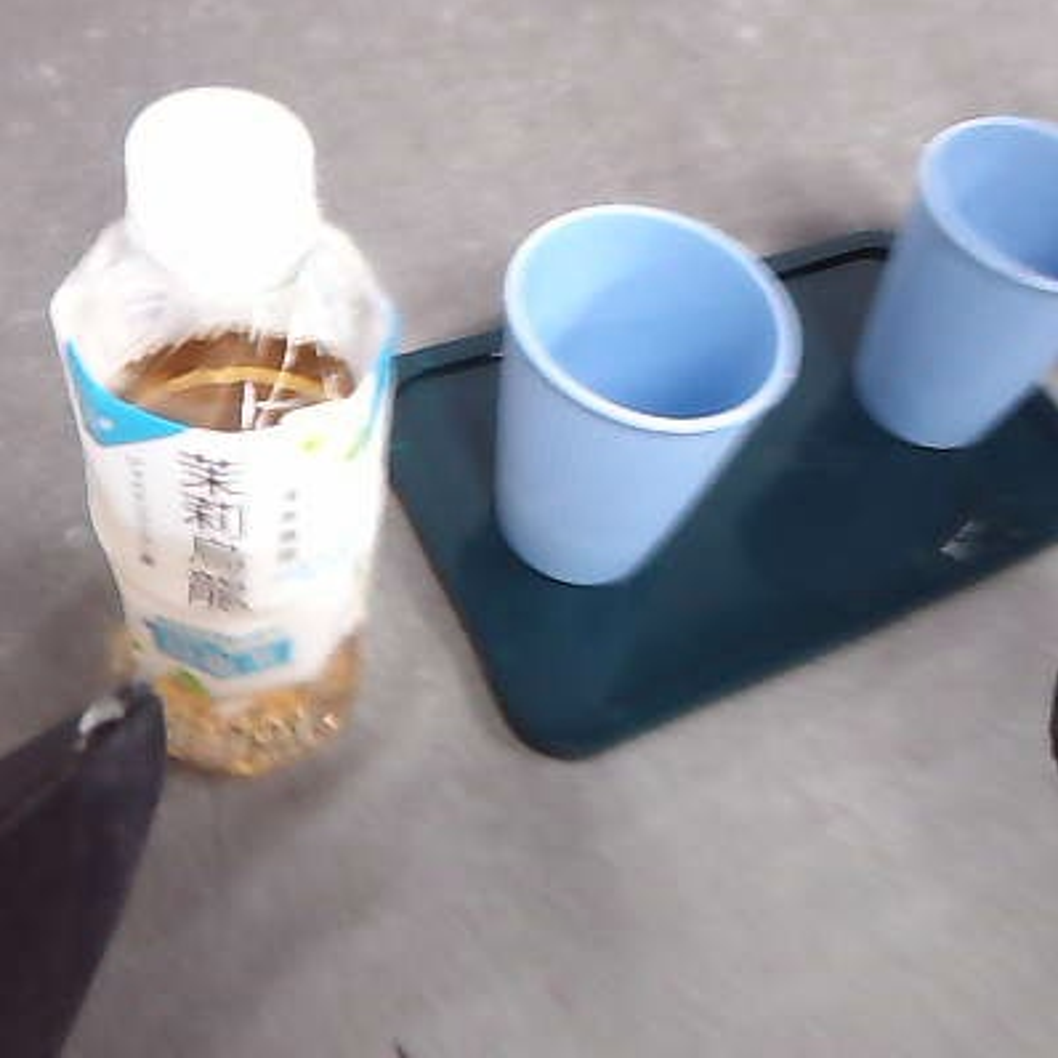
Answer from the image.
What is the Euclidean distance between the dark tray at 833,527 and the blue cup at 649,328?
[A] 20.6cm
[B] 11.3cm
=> B
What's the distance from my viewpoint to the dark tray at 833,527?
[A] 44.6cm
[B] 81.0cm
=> A
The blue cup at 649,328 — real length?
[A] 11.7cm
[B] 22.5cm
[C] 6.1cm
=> A
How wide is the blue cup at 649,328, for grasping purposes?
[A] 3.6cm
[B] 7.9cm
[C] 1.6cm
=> B
